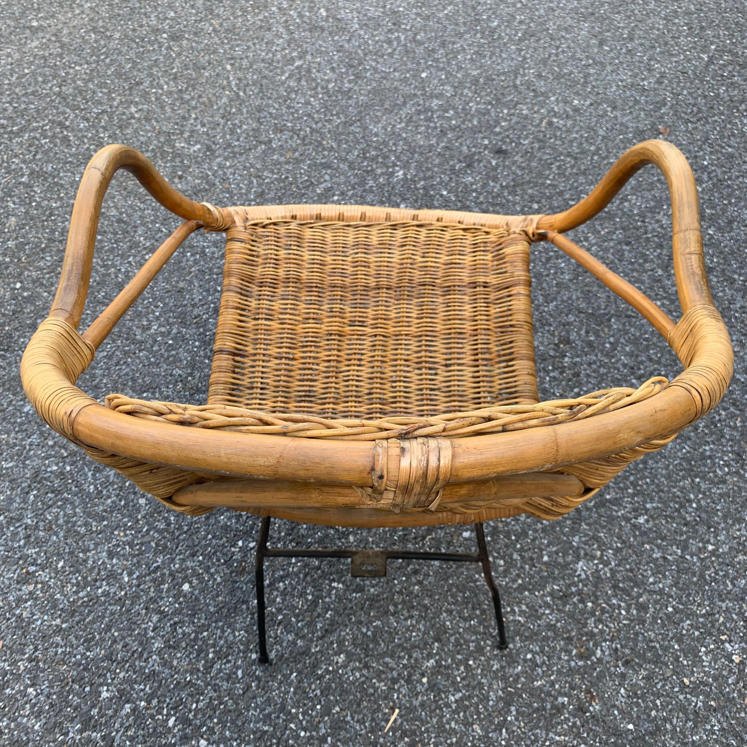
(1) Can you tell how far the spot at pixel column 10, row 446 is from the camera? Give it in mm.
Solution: Around 1547mm
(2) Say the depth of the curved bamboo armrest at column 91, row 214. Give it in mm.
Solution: Around 1083mm
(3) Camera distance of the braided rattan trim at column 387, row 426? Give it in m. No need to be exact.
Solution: Around 0.81m
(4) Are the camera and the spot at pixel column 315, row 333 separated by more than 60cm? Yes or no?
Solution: Yes
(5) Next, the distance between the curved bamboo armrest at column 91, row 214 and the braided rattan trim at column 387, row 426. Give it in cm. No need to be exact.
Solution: Around 50cm
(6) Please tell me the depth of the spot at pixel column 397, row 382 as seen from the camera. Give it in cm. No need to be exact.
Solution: Around 119cm
